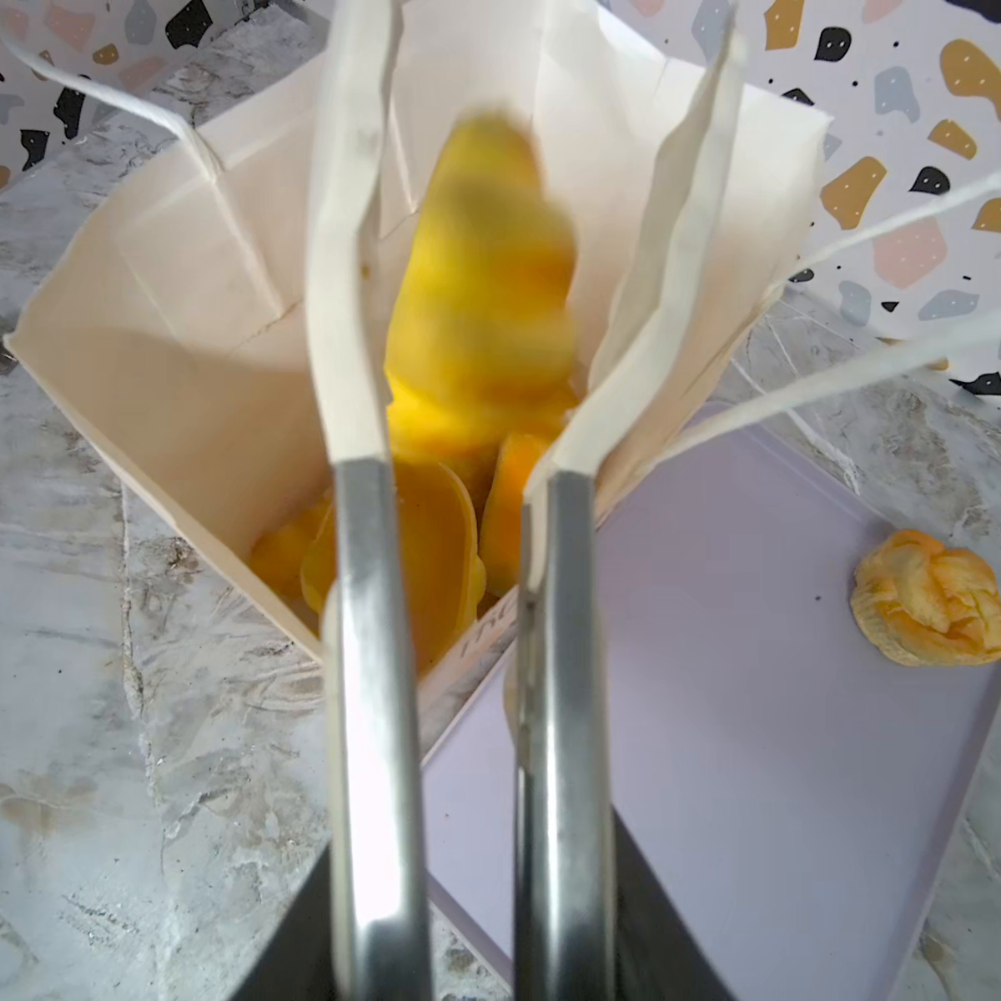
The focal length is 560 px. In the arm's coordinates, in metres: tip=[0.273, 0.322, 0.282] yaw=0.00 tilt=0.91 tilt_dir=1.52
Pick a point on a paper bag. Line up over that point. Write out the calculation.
Paper bag: at (143, 347)
Where the gripper would land: (448, 790)
Gap right in the image ≈ -0.090 m
Gap up in the image ≈ 0.107 m
Image right, in the arm's axes = (cos(yaw), sin(yaw)) = (cos(0.00), sin(0.00)) = (1.000, 0.000)
Image up, in the arm's axes = (-sin(yaw), cos(yaw)) = (0.000, 1.000)
Move = gap right × image right + gap up × image up = -0.090 × (1.000, 0.000) + 0.107 × (0.000, 1.000) = (-0.090, 0.107) m
New position = tip + move = (0.273, 0.322) + (-0.090, 0.107) = (0.183, 0.429) m
Length of the move = √((-0.090)² + 0.107²) = 0.140 m
Lined up to begin with (within 0.02 m)? 0.140 ≥ 0.02, so no
